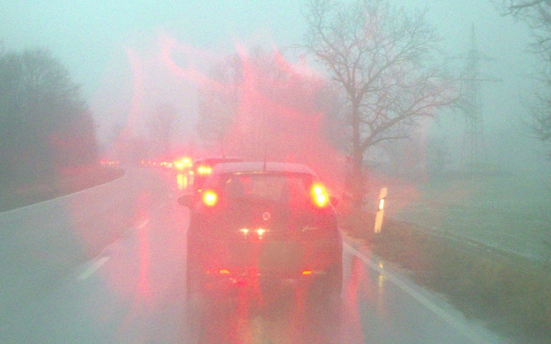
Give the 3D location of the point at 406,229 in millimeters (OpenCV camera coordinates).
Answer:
(2523, 1104, 26801)

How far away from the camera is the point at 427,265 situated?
19665 mm

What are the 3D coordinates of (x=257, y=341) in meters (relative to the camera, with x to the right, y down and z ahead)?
(-0.18, 1.66, 13.71)

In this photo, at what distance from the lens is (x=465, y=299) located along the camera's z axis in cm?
1517

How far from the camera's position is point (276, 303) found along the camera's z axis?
1371 centimetres

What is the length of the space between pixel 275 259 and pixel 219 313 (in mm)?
771

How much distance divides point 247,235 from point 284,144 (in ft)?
3.18

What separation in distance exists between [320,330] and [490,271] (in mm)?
3605

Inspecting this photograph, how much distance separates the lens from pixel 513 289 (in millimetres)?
15426

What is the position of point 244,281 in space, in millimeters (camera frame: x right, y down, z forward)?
(-305, 1083, 13792)

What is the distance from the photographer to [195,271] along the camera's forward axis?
1378cm

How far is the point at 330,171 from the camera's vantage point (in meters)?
13.8

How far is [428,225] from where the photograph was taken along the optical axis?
26.6 m

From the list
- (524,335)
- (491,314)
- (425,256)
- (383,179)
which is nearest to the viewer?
(524,335)

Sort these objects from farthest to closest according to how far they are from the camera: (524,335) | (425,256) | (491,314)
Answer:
(425,256)
(491,314)
(524,335)

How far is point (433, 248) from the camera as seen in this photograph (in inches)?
866

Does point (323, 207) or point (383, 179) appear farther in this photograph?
point (383, 179)

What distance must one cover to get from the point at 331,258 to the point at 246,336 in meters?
1.14

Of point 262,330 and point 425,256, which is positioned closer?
point 262,330

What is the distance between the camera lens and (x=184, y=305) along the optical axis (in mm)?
13609

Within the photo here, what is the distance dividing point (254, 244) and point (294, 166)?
33.6 inches

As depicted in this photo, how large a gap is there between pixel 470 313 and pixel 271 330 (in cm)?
196
